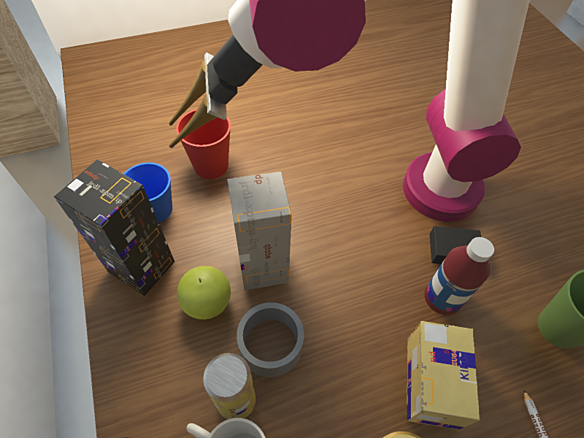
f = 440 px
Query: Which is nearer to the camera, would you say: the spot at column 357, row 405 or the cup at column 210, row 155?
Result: spot at column 357, row 405
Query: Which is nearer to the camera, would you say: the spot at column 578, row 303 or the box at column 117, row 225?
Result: box at column 117, row 225
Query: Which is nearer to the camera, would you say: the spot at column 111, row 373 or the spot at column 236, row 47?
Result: spot at column 236, row 47
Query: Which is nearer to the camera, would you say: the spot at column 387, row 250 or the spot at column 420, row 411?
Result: spot at column 420, row 411
